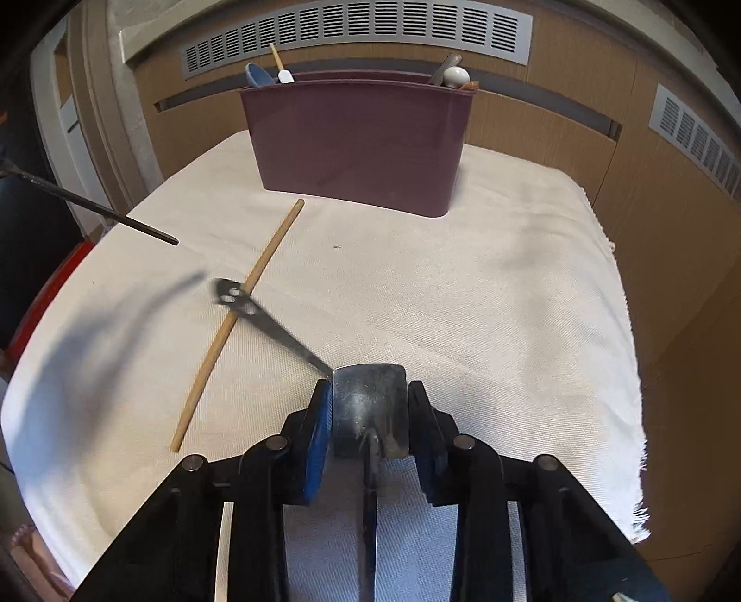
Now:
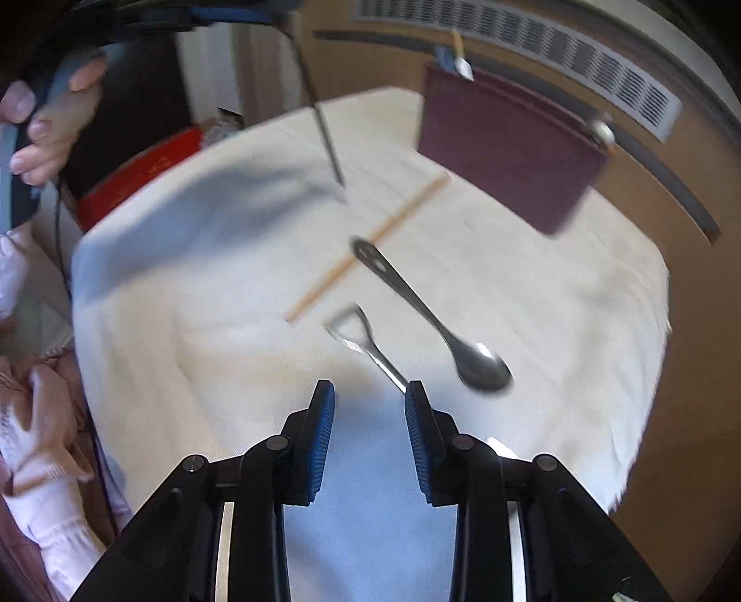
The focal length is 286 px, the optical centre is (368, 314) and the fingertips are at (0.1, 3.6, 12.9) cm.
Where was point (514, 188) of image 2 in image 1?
[379, 181]
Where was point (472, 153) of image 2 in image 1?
[322, 164]
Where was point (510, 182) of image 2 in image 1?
[372, 177]
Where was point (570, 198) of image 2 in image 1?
[448, 163]
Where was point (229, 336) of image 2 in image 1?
[131, 482]
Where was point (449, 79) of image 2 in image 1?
[264, 94]
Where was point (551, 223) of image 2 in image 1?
[435, 200]
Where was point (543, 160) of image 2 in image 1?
[398, 134]
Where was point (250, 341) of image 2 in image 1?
[149, 480]
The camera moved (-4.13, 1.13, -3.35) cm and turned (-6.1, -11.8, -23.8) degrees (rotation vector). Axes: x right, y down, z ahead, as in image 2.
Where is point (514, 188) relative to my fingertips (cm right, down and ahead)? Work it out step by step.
Same point in image 1: (379, 181)
Lens distortion: too large to triangulate
Depth by eye ≈ 20.8 cm
Right of the camera ≈ 12.7 cm
Down from the camera ≈ -10.9 cm
Offset = (right, down, depth) - fingertips = (12.7, -10.9, 20.8) - (0.1, 3.6, 12.9) = (12.6, -14.5, 7.9) cm
Between the fingers? no
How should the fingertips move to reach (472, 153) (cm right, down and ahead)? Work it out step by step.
Same point in image 1: (322, 164)
Lens distortion: too large to triangulate
Depth by eye ≈ 21.6 cm
Right of the camera ≈ 9.4 cm
Down from the camera ≈ -14.5 cm
Offset = (right, down, depth) - fingertips = (9.4, -14.5, 21.6) - (0.1, 3.6, 12.9) = (9.3, -18.1, 8.7) cm
Between the fingers? no
